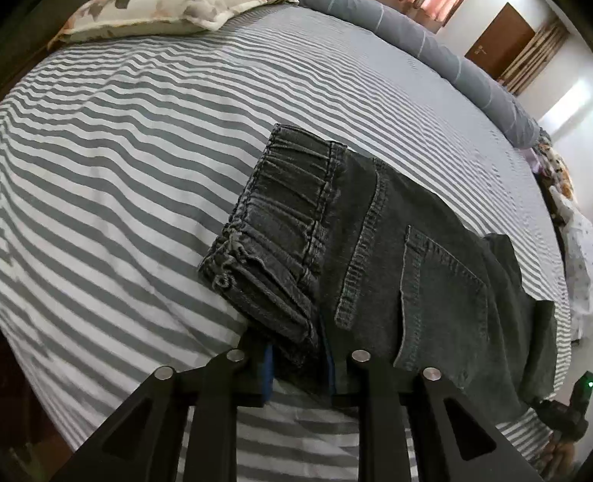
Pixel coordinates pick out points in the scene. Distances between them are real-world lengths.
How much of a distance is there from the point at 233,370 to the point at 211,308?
6.4cm

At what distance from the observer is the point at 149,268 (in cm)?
12.1

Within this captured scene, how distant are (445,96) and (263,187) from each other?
26.68 inches

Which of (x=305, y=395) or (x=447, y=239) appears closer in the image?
(x=305, y=395)

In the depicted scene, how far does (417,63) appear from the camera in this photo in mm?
562

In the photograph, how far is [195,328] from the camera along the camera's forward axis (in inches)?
4.58

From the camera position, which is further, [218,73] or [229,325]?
[218,73]

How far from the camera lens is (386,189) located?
166 millimetres

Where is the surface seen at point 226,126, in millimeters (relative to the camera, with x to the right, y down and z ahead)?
(-59, -97, 178)

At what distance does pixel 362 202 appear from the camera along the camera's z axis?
0.496 ft

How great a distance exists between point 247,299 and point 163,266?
65mm

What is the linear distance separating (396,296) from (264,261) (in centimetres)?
8.7

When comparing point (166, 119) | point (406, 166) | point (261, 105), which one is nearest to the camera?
point (166, 119)

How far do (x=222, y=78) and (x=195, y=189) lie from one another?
5.87 inches

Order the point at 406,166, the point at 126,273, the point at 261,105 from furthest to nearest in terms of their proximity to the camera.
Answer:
1. the point at 406,166
2. the point at 261,105
3. the point at 126,273

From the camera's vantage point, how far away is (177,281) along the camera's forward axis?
0.410 feet

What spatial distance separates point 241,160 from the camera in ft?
0.55

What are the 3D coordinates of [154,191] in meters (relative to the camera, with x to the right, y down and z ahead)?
(-0.097, -0.035, 0.139)

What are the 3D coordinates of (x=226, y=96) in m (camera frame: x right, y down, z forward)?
(-0.068, -0.140, 0.192)

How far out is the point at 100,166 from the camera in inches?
5.12

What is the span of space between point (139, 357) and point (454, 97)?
0.89 metres

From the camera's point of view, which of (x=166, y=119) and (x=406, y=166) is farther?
(x=406, y=166)

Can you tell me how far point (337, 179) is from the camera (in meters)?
0.15
